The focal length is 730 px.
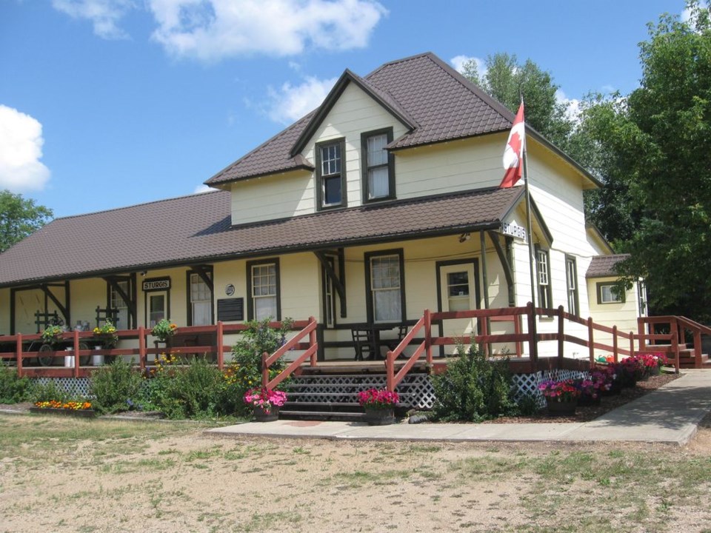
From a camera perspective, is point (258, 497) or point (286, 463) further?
point (286, 463)

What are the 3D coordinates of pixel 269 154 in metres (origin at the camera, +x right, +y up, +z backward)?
(-2.30, 2.99, -19.42)

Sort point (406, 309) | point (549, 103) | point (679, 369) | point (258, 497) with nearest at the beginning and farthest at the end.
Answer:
point (258, 497), point (406, 309), point (679, 369), point (549, 103)

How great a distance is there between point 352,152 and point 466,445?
31.4 feet

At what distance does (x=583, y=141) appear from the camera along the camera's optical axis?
35625mm

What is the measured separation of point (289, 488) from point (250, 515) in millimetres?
1111

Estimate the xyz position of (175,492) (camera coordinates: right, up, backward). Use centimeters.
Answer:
(-203, -255, -823)

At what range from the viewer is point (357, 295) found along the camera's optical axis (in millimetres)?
17109

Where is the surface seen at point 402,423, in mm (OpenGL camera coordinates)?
(806, -2696, -12500)

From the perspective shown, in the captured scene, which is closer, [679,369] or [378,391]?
[378,391]

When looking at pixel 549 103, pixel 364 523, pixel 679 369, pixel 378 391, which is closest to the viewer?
pixel 364 523

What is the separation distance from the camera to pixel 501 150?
16.0 meters

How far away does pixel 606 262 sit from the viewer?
20656mm

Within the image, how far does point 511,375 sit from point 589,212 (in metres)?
26.1

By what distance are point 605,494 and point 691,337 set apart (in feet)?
81.2

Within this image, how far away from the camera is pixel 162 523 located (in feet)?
23.0

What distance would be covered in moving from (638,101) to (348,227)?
6.87m

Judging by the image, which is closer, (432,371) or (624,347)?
(432,371)

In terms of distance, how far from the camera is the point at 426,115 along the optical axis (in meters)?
17.6

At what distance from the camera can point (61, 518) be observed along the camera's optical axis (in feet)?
24.3

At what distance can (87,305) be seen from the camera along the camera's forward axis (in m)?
22.5

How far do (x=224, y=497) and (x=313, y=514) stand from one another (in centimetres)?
134

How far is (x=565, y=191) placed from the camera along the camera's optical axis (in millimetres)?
19766
